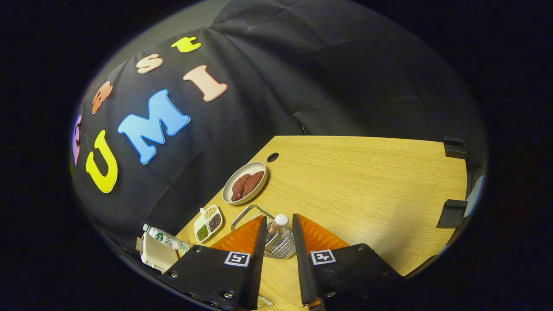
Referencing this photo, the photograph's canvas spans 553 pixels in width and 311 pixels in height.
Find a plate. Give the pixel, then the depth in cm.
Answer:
(229, 194), 44.6 cm

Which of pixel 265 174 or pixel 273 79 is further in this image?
pixel 273 79

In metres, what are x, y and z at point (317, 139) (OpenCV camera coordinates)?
(0.121, -0.081, 0.445)

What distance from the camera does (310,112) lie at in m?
0.746

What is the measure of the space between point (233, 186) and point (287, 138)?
0.300 metres

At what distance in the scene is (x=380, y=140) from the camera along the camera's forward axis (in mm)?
281

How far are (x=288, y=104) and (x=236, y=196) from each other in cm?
66.2

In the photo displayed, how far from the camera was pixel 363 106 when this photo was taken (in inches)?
21.21

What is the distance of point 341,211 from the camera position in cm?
21.9

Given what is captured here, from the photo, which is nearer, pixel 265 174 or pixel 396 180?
pixel 396 180

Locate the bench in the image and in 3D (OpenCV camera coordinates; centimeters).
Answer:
(367, 185), at (16.2, 5.3, 22.4)

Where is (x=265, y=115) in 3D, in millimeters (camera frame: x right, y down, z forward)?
(-88, -314, 807)

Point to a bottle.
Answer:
(166, 238)

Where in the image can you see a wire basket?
[276, 243]

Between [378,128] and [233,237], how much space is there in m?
0.753

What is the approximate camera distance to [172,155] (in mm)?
528

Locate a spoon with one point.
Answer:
[278, 222]

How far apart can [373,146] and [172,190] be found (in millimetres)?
799

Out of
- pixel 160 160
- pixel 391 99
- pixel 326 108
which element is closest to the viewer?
pixel 391 99

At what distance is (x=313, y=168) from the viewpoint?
1.149ft

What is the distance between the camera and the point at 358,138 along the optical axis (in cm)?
33.2

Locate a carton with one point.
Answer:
(155, 255)

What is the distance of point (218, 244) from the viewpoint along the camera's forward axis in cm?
8.0
